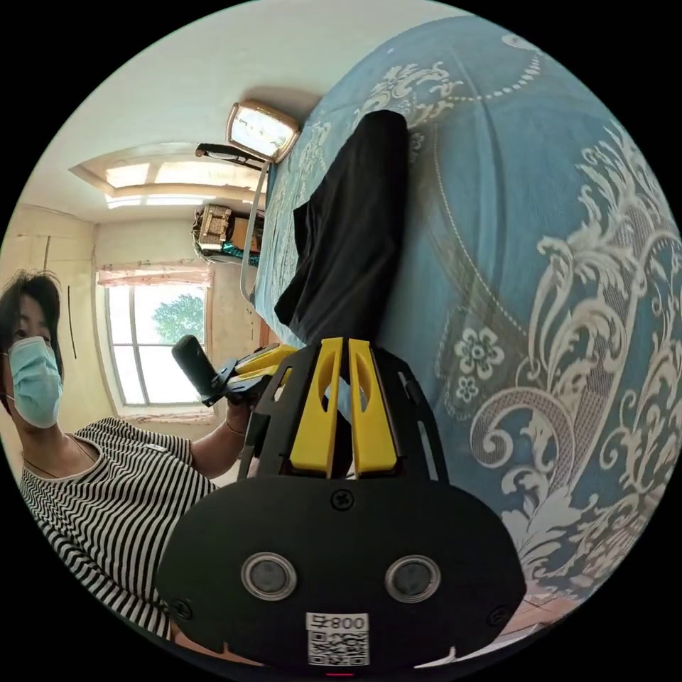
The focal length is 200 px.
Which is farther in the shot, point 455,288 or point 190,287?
point 190,287

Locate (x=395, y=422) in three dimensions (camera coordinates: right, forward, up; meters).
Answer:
(0.020, 0.072, -0.029)

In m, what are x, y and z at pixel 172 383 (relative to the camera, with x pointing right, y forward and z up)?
(-3.150, 2.810, -0.690)

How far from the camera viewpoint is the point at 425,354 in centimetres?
16.7

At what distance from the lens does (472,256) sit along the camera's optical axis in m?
0.127

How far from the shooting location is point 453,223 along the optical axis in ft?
0.450

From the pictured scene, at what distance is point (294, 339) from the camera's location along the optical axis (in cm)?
44.3

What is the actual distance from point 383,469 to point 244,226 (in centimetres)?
267.5

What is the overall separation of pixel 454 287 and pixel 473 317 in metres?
0.030

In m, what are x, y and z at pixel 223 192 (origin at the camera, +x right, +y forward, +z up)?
(-1.210, 1.419, 1.543)

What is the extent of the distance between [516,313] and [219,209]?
8.542ft

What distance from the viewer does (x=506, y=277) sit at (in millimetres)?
107

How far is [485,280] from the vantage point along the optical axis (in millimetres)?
121

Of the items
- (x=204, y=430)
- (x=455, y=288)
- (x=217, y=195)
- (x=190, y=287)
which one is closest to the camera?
(x=455, y=288)

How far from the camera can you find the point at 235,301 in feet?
9.002

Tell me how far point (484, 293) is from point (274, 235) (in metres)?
0.844

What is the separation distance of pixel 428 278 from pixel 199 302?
338.5cm

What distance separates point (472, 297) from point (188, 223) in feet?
11.140

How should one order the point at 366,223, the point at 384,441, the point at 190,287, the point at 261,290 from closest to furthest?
the point at 384,441 < the point at 366,223 < the point at 261,290 < the point at 190,287

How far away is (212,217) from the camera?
162.7 cm

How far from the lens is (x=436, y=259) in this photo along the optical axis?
0.156 metres

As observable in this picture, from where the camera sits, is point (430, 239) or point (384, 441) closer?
point (384, 441)

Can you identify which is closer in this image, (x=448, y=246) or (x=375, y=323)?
(x=448, y=246)
